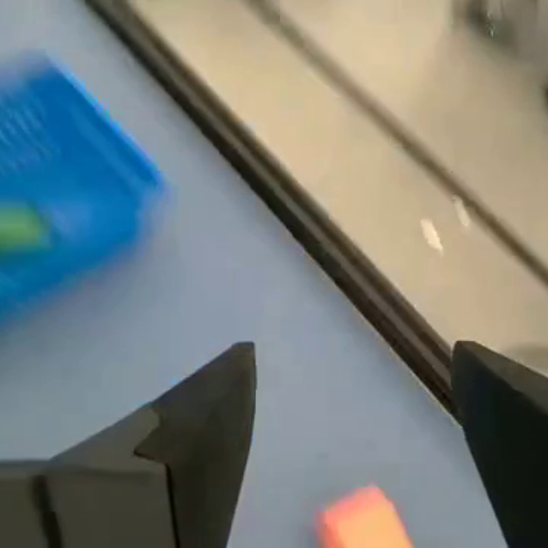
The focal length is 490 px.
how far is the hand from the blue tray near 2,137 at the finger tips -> 10.7 in.
